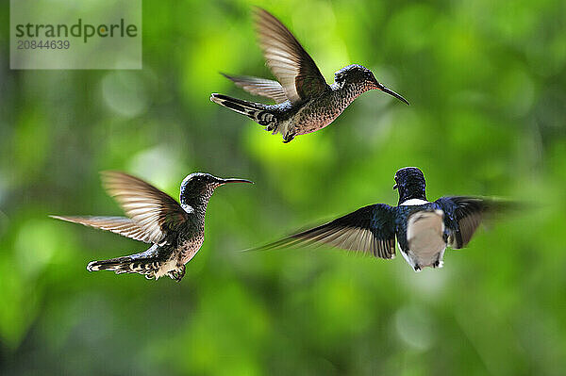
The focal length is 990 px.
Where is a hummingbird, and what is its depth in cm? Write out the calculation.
Pixel: (403, 225)
Endpoints: (258, 248), (508, 204)
Apparent span = sqrt((508 - 258)^2 + (248 - 204)^2) = 254 px
True span: about 15.0 cm
Distance from the camera = focal length * true span / apparent span = 990 * 15.0 / 254 = 58.5 cm
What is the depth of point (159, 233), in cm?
58.9
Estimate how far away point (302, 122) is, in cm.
56.5
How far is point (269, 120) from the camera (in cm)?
55.8
